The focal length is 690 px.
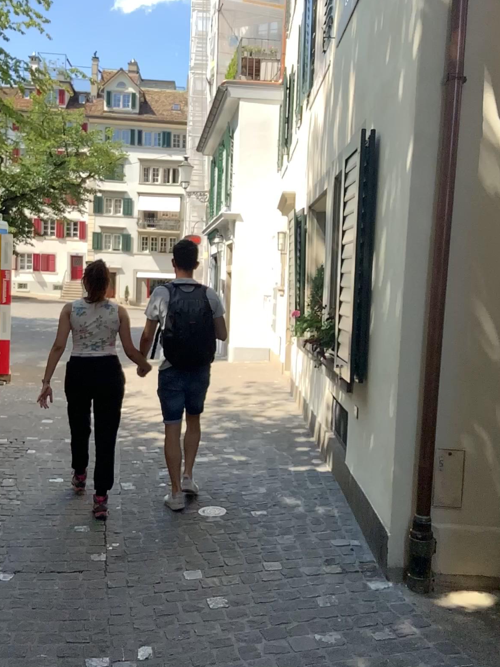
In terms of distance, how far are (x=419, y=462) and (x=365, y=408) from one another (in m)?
0.78

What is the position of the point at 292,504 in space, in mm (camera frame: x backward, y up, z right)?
(-4613, -1153, 284)

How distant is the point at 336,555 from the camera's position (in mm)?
3761

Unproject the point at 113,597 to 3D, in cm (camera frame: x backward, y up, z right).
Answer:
(-326, -125, -65)

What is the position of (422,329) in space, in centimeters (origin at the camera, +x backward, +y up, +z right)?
(-335, 2, 85)

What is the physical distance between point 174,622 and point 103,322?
210 cm

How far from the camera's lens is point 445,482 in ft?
11.3

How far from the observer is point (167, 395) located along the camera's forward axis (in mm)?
4563

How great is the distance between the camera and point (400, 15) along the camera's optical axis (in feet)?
12.1

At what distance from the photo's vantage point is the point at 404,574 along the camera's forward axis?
3.45 m

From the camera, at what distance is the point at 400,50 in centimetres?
364

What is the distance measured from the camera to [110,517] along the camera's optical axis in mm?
4378

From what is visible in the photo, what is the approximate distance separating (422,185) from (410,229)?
224mm

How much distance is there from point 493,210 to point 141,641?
252cm

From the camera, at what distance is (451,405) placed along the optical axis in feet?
11.2

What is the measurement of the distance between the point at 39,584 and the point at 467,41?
11.0 feet

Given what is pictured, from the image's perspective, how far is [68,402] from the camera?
4.61 metres
